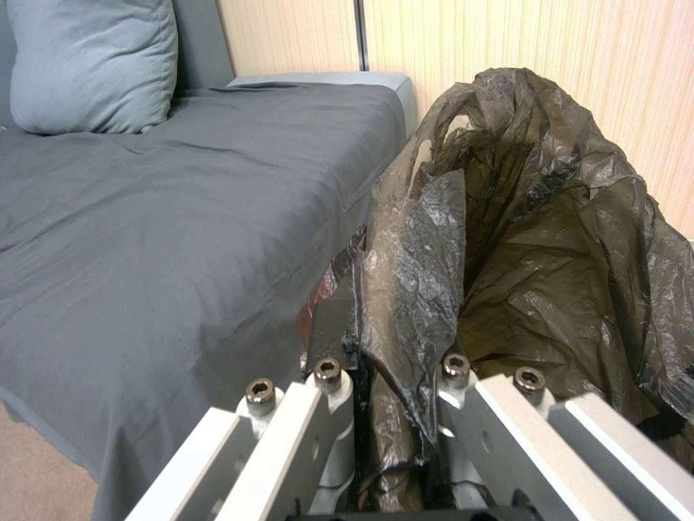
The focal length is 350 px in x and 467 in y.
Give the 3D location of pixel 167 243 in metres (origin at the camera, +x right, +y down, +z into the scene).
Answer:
(-0.212, -0.022, 0.424)

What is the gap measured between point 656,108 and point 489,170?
0.705 m

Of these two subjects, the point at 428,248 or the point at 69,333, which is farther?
the point at 69,333

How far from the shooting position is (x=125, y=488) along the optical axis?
30.0 centimetres

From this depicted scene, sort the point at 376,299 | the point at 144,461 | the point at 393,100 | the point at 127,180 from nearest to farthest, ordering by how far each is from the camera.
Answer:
the point at 376,299, the point at 144,461, the point at 127,180, the point at 393,100

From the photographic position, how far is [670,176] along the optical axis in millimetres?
688

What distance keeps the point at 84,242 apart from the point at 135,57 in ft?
1.651

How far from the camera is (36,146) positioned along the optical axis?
81.6cm

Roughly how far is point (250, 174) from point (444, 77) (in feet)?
1.647

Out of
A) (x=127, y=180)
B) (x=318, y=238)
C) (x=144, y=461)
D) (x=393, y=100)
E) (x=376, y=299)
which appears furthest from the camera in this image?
(x=393, y=100)

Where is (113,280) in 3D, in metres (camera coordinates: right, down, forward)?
(-0.252, 0.010, 0.385)

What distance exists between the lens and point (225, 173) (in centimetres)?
54.4

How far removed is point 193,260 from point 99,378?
12.4 centimetres

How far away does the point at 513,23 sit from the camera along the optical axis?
2.198 ft

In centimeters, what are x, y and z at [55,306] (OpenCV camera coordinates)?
(-30.0, 3.0, 36.6)

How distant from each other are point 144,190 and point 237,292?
0.291 m

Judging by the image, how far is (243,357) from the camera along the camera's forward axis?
1.211 ft

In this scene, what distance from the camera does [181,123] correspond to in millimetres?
770

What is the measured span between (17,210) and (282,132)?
0.431m

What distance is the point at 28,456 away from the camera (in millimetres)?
627

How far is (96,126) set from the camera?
81.6 cm

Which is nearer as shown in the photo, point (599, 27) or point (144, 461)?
point (144, 461)
